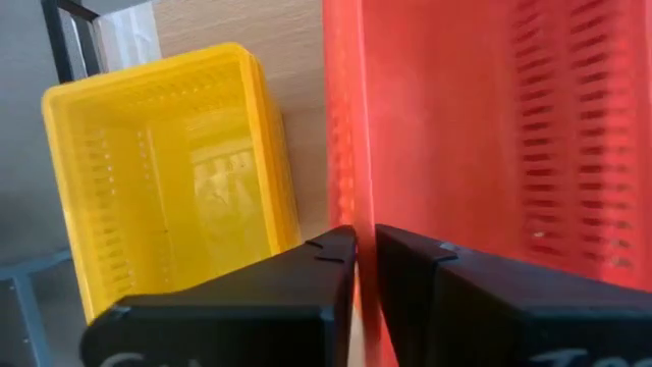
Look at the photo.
What's the range from the camera to pixel x=430, y=139? Answer in a sentence.
=> I'd say 18.3 cm.
Find out if pixel x=153, y=32 is farther than 10 cm from the camera
True or false?
=> true
Pixel x=419, y=88 further away than pixel x=387, y=252? True or false?
=> true
Can you tell how far pixel x=267, y=31 is from the camera? Answer in a sentence.
=> It's about 22.3 cm away.
depth from camera for pixel x=443, y=166
Answer in a sentence.
=> It's roughly 18.4 cm from the lens.
